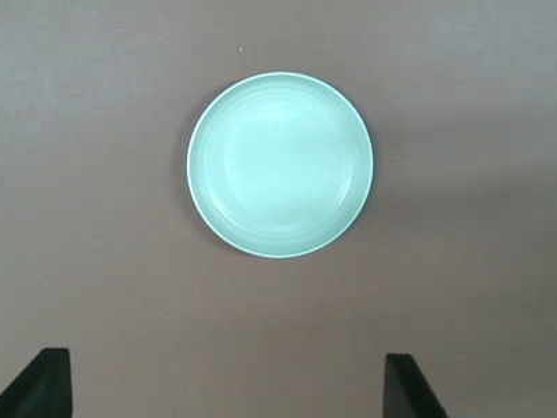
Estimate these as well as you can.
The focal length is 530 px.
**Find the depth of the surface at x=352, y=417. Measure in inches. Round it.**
Approx. 23 inches.

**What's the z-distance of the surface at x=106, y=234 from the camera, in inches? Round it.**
Approx. 22 inches.

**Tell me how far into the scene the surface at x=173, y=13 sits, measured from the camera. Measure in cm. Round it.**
Approx. 51 centimeters.

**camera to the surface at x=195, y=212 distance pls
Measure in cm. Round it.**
Approx. 55 centimeters.

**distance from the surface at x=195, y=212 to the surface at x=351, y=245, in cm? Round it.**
Approx. 16 centimeters.

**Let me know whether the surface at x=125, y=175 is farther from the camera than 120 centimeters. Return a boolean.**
False

